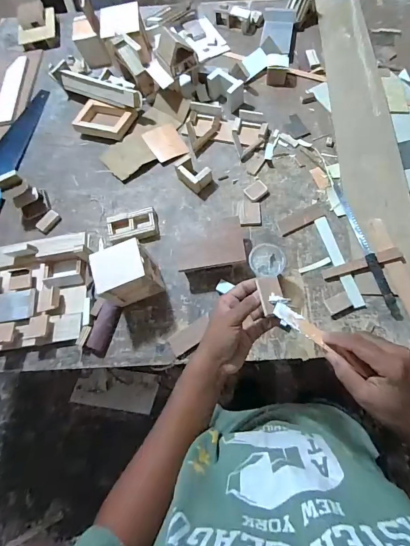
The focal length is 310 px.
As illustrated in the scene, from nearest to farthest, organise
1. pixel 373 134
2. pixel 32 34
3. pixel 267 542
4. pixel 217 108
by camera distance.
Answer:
pixel 267 542, pixel 373 134, pixel 217 108, pixel 32 34

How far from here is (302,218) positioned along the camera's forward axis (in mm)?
739

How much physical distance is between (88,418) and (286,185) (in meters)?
1.303

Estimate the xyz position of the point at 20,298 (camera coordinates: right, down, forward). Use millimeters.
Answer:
(-404, 43, 757)

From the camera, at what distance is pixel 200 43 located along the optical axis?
918mm

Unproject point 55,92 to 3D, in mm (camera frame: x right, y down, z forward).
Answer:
(-479, -587, 953)

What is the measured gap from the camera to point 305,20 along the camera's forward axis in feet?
2.943

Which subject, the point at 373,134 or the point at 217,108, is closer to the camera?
the point at 373,134

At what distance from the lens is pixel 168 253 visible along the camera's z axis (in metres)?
0.763

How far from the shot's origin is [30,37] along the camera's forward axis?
1.014 metres

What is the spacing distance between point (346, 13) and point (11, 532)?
233.3cm

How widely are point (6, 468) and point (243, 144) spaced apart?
168.5cm

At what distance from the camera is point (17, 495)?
5.081 ft

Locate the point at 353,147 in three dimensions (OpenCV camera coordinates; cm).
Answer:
(40.0, -34.1, 76.2)

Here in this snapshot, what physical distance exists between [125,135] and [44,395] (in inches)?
51.10

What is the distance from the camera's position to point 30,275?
0.769 metres

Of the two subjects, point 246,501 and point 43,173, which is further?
point 43,173

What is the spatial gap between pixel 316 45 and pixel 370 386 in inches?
40.34

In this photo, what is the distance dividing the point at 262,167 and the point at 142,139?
1.143 ft

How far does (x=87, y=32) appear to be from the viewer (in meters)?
0.913

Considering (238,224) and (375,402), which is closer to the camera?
(375,402)

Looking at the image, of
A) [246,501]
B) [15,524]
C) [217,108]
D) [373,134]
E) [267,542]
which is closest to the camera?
[267,542]

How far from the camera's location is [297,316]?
41.7 centimetres
